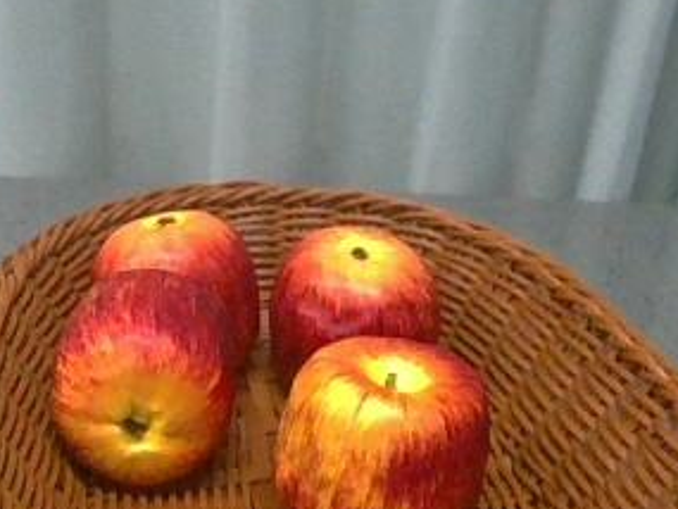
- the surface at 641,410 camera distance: 330 mm
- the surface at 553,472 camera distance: 349 mm
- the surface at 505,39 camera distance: 680 mm
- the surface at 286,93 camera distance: 676 mm
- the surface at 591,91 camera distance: 703 mm
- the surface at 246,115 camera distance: 666 mm
